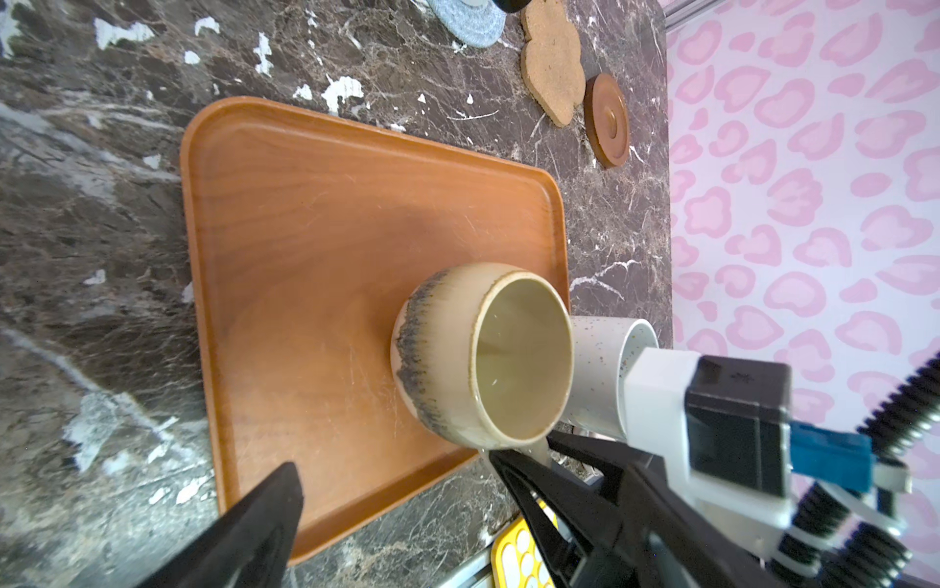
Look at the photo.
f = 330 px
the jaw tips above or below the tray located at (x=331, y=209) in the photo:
Below
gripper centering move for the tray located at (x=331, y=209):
Left 7cm, up 4cm
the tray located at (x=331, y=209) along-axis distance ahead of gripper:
14cm
